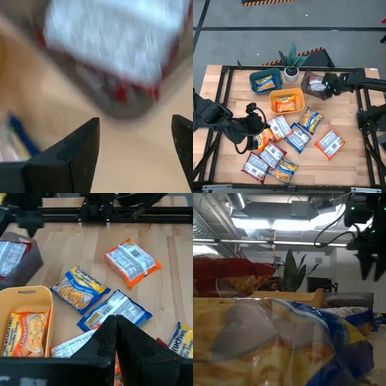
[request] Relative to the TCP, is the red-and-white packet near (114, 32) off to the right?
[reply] No.
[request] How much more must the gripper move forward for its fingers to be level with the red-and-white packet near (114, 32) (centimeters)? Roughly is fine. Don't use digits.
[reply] Ten centimetres.
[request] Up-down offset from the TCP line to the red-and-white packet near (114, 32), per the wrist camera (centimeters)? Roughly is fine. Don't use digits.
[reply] Five centimetres up.
